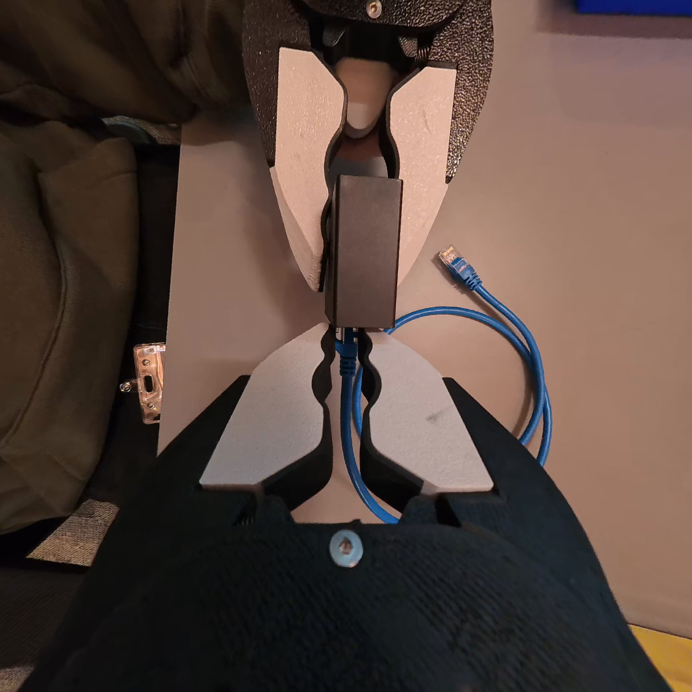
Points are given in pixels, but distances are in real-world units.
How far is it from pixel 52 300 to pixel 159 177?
14.3 cm

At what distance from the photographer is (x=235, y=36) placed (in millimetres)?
167

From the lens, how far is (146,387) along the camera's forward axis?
26.6 cm

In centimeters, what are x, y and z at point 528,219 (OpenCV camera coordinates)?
(15.0, -10.4, 23.9)

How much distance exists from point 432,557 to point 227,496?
0.138ft

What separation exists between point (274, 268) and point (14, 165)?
7.05 inches

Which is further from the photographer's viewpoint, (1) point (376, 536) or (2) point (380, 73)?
(2) point (380, 73)

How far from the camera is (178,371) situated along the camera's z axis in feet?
0.79

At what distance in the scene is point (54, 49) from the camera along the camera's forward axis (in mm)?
192

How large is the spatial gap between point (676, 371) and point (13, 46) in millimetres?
553

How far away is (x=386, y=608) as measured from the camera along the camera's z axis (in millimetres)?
43

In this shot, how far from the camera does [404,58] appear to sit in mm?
116

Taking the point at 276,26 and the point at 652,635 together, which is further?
the point at 652,635

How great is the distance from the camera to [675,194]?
23.9 centimetres

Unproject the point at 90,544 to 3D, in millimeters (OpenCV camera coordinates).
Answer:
(-872, 678, 990)

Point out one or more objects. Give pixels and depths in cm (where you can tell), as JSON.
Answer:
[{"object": "switch", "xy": [365, 247], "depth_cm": 10.4}, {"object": "blue ethernet cord", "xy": [536, 362]}]

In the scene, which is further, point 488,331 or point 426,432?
point 488,331

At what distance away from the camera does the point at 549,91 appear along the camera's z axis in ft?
0.78
